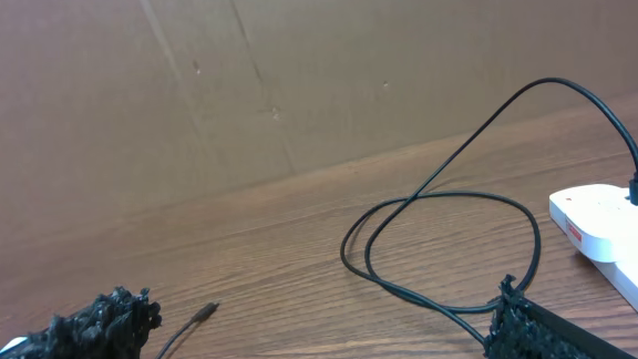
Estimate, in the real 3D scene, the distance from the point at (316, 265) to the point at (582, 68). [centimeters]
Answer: About 49.5cm.
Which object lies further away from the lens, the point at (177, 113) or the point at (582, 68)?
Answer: The point at (177, 113) lies farther out.
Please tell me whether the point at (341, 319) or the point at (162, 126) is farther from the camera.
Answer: The point at (162, 126) is the farther one.
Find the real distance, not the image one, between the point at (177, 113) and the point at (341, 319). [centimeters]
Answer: It's about 48.1cm.
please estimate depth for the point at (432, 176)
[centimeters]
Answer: Depth: 49.4cm.
